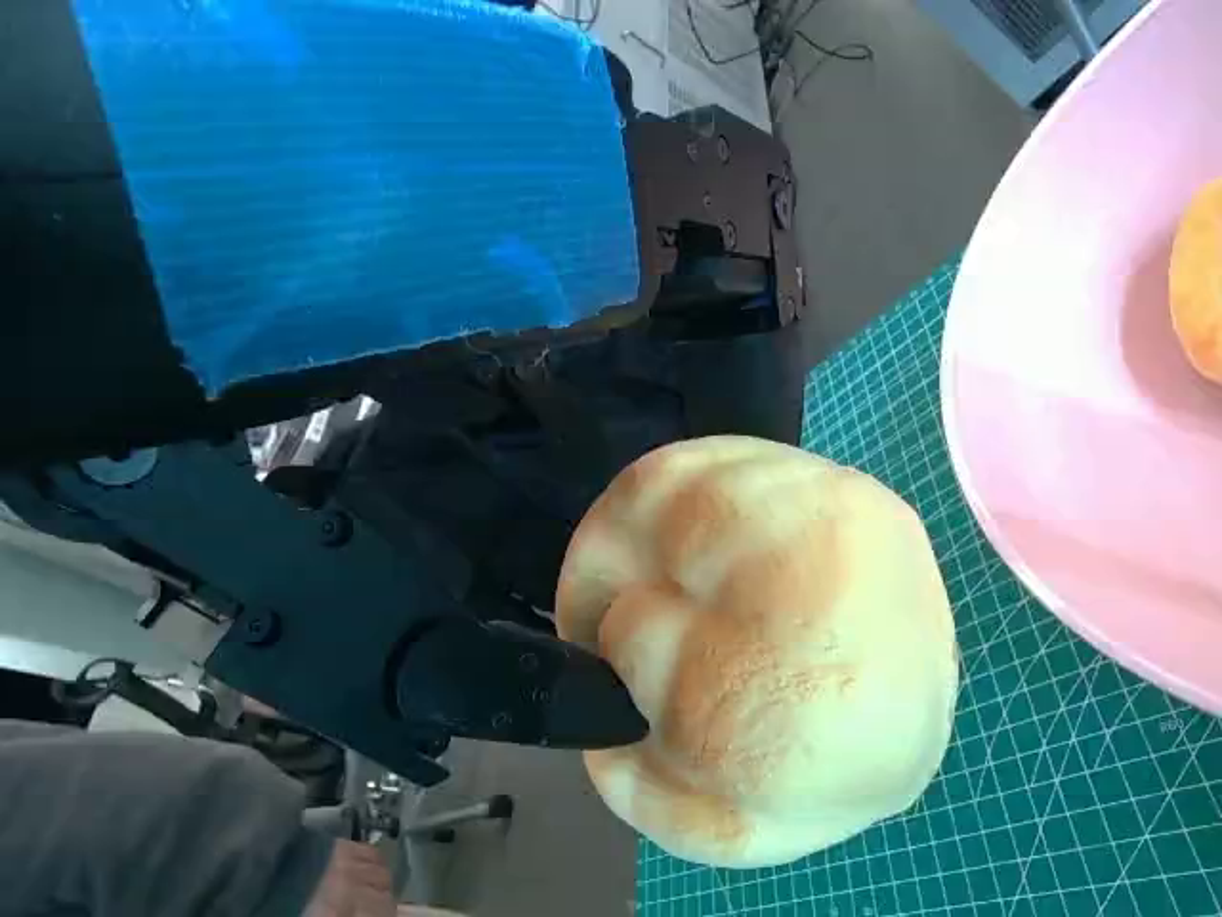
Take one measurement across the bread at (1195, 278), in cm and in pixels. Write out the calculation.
True size: about 4.8 cm
Edge pixels: (1195, 195), (1195, 369)
Apparent size = 369 - 195 = 174 px
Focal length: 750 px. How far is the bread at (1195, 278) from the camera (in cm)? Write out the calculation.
Depth = focal length * true size / apparent size = 750 * 4.8 / 174 = 20.7 cm
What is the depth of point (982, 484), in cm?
18.8
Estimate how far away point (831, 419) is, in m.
0.386
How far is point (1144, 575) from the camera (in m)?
0.170
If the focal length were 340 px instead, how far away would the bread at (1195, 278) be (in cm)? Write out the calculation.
Depth = focal length * true size / apparent size = 340 * 4.8 / 174 = 9.4 cm
